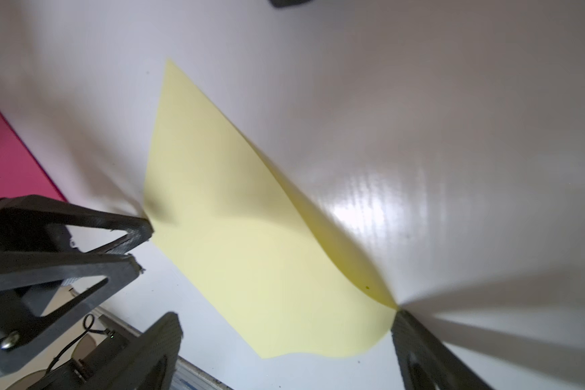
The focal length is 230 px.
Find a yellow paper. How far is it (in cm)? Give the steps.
Pixel: (233, 232)
Edge pixels: (151, 141), (358, 352)
Apparent size = √((358 − 151)² + (352 − 141)²) = 296 px
Real size ≈ 14.7 cm
Depth = focal length × real size / apparent size = 230 × 14.7 / 296 = 11.4 cm
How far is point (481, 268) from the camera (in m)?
0.070
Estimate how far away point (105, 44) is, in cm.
9.8
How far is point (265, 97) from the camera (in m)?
0.077
